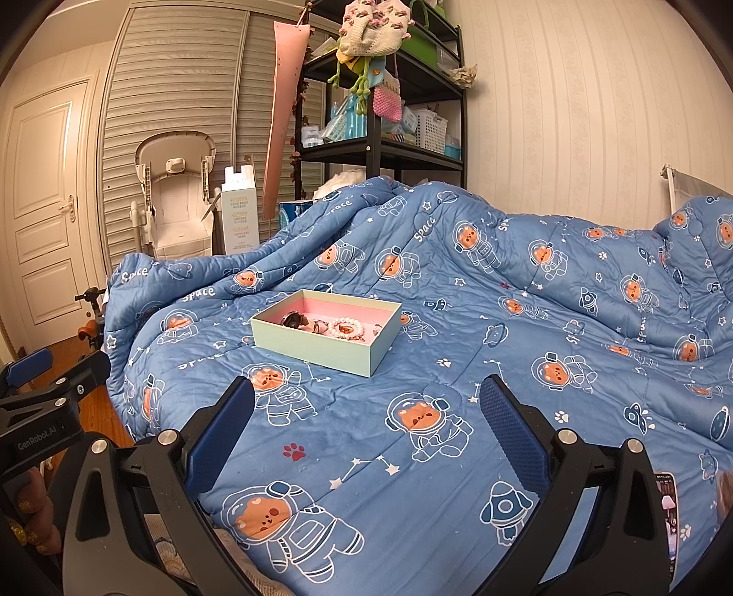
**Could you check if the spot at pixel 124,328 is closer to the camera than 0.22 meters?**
No.

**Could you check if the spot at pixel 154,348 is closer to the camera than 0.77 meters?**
Yes.

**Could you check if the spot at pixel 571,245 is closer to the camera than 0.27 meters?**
No.

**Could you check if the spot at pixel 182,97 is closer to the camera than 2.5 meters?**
Yes.

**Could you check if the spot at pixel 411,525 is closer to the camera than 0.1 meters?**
No.

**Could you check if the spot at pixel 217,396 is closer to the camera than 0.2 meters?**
No.

